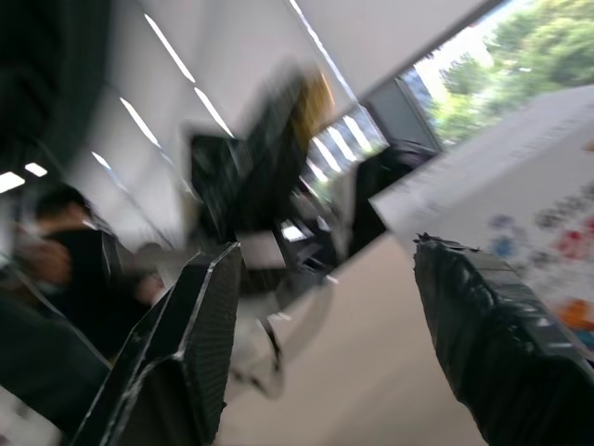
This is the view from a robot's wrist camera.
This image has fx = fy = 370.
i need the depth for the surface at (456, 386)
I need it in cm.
7.6
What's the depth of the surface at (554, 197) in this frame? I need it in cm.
20.9
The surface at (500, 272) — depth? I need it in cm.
7.3
